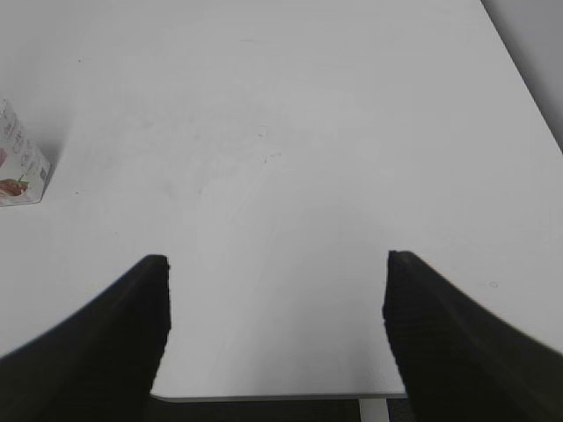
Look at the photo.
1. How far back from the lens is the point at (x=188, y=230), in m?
0.391 m
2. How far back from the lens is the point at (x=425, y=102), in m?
0.489 m
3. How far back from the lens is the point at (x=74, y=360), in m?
0.071 m
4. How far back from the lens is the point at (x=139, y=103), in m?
0.495 m
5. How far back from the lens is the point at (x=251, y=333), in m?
0.334 m
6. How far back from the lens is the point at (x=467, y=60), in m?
0.533 m
